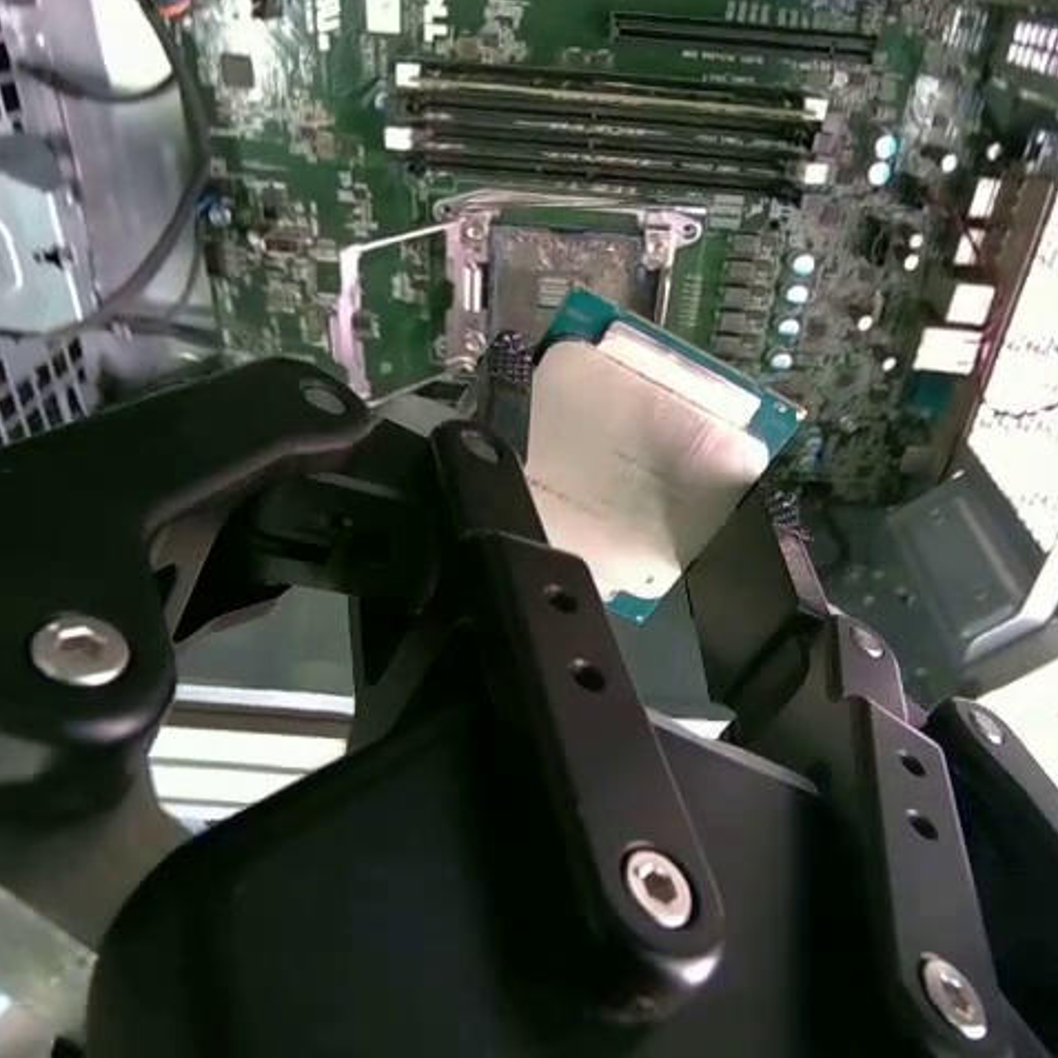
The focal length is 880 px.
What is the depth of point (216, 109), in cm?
31.8
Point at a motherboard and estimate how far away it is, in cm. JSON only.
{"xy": [726, 165], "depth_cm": 32.3}
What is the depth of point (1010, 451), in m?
0.31
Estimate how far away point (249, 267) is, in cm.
35.2
